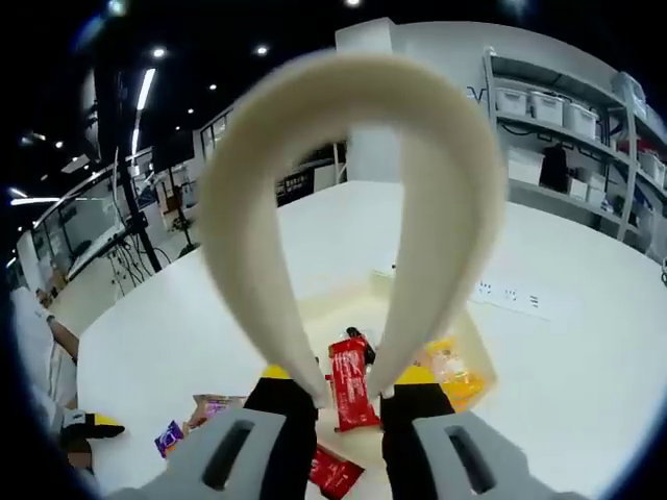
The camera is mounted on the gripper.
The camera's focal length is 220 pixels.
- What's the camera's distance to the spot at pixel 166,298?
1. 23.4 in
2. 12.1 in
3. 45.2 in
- 2
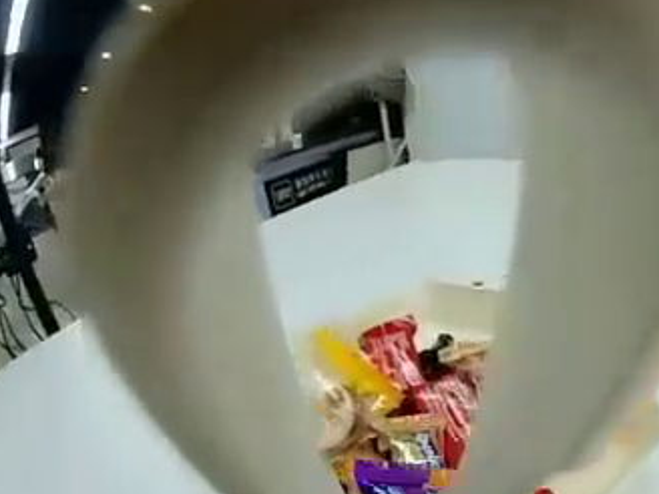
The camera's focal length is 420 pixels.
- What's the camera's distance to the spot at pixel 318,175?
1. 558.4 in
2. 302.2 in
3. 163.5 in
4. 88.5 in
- 4
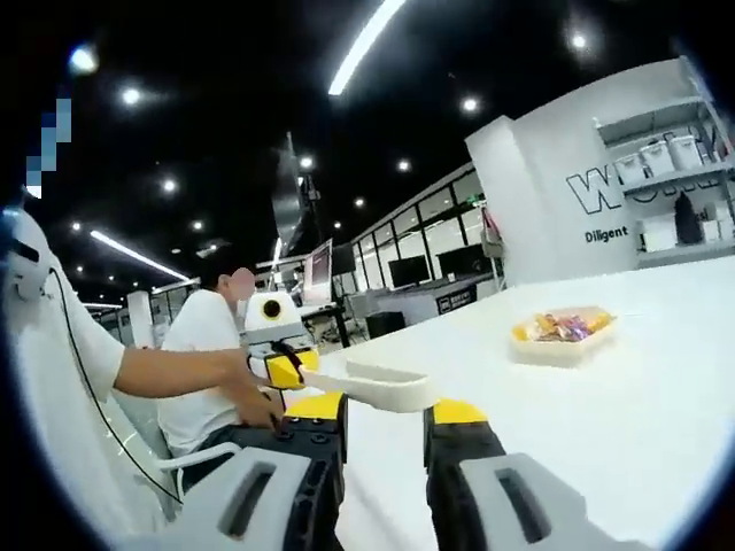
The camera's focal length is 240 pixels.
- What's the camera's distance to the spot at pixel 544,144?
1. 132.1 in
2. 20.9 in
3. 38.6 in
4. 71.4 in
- 4
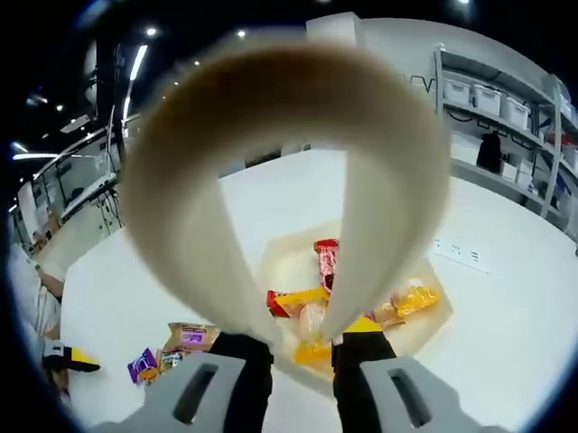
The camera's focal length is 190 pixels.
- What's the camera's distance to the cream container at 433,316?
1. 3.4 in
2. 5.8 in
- 2
